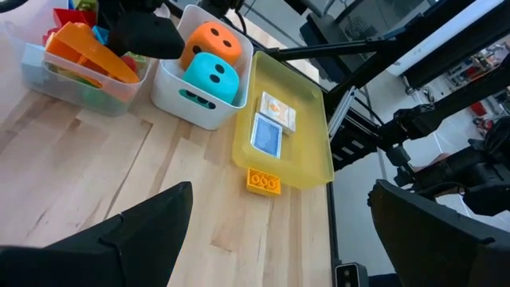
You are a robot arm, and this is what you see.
camera-to-red block at x=64, y=15 distance	0.345 m
grip width for the small blue block at x=209, y=74	0.080 m
viewer distance to the small blue block at x=209, y=74	0.387 m
